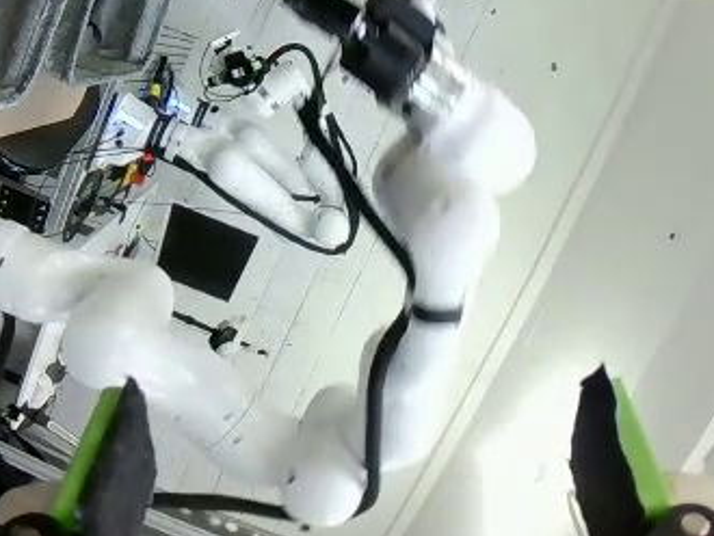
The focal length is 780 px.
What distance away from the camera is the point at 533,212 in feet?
12.972

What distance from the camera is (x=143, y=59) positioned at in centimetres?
97.2

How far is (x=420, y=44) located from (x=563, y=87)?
3.334m

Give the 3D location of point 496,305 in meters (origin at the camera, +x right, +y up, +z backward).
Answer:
(0.727, -0.203, -4.049)

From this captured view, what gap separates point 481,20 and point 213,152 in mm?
2097

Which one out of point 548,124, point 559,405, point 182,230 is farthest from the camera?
point 548,124

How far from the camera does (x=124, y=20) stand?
940 millimetres

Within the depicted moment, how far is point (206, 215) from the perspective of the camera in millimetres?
3079

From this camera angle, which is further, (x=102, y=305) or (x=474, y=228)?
(x=102, y=305)

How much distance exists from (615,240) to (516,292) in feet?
2.513

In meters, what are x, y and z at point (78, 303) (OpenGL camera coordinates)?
(-0.339, -0.048, -0.922)

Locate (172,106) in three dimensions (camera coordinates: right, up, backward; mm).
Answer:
(-555, 480, -2278)

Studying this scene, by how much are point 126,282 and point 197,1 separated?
302.2 cm

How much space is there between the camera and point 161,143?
2.153 m

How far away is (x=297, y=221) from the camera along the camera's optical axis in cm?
218.4

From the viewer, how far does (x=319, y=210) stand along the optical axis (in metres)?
2.204

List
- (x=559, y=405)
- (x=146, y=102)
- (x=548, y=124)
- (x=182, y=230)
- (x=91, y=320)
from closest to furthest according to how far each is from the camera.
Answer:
1. (x=91, y=320)
2. (x=146, y=102)
3. (x=182, y=230)
4. (x=559, y=405)
5. (x=548, y=124)

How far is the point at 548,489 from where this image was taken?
3.033 m

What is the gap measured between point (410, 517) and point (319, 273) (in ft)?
4.503

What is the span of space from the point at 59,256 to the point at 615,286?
2742 millimetres

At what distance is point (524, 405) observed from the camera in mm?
3609

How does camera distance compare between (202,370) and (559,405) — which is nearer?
(202,370)

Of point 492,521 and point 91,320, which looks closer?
point 91,320
